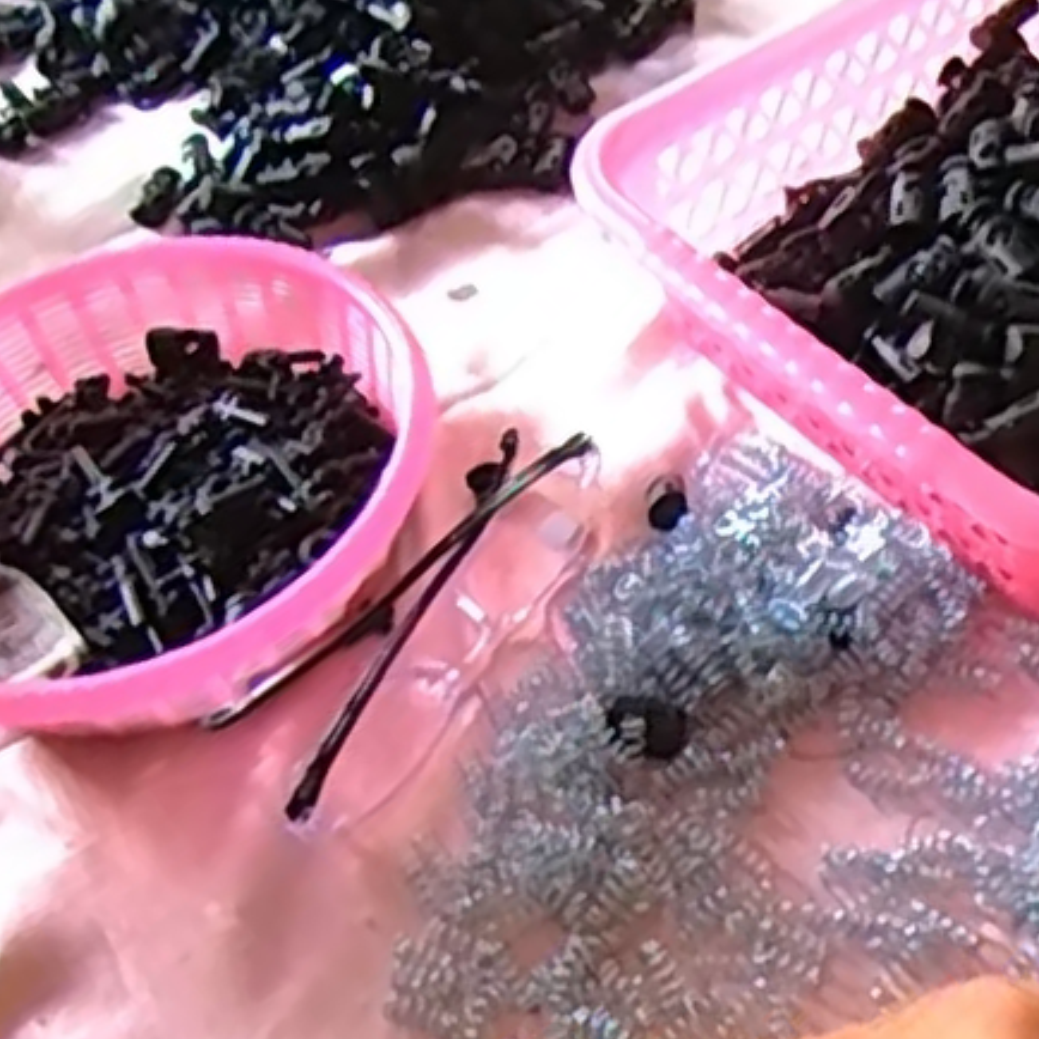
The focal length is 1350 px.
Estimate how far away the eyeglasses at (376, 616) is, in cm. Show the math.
Opposite edges: (215, 728), (520, 433)
Actual span ≈ 11.7 cm
Span in the image = √((520 − 215)² + (728 − 433)²) = 424 px
Distance from the camera = focal length × actual span / span in the image = 1350 × 11.7 / 424 = 37.3 cm
